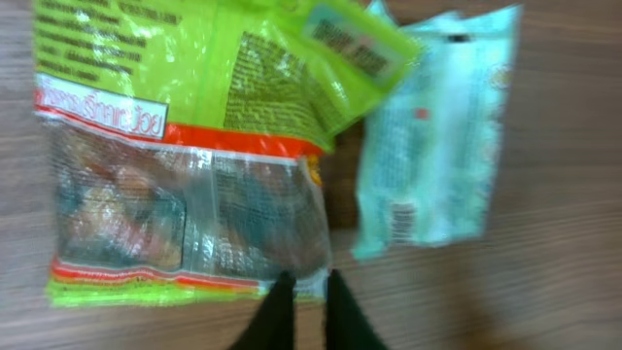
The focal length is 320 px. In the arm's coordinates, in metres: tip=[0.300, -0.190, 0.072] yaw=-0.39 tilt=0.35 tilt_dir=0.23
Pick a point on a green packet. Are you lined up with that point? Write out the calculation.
Green packet: pixel (238, 76)
Spot straight below the gripper: (281, 229)
Gap right in the picture ≈ -0.014 m
Gap up in the picture ≈ 0.063 m
Picture right, in the arm's axes = (cos(yaw), sin(yaw)) = (cos(-0.39), sin(-0.39)) = (0.925, -0.380)
Picture up, in the arm's axes = (-sin(yaw), cos(yaw)) = (0.380, 0.925)
Move = gap right · picture right + gap up · picture up = -0.014 · (0.925, -0.380) + 0.063 · (0.380, 0.925) = (0.011, 0.064) m
Goal = tip + move = (0.300, -0.190) + (0.011, 0.064) = (0.311, -0.126) m
Distance to move = √(0.011² + 0.064²) = 0.065 m
Lined up (within 0.02 m)? 0.065 ≥ 0.02, so no
